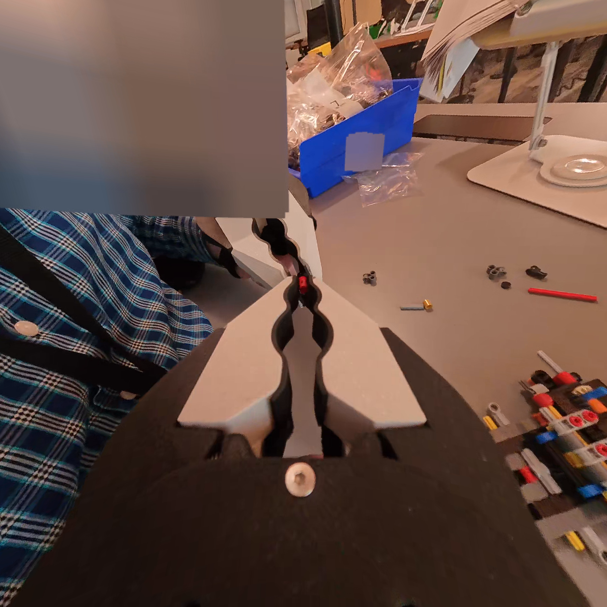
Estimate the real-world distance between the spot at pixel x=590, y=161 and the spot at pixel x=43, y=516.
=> Approximately 61.6 cm.
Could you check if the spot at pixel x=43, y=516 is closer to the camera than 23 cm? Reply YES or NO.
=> YES.
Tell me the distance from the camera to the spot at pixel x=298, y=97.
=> Approximately 49.6 cm.
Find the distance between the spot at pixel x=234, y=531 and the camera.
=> Approximately 4.3 cm.
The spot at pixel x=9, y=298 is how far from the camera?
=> Approximately 15.1 cm.
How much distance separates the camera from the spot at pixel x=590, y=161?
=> Approximately 33.2 cm.
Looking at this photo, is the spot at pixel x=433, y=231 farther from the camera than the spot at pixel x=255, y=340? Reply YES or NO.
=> YES.
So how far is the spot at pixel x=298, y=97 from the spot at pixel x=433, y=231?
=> Approximately 38.6 cm.
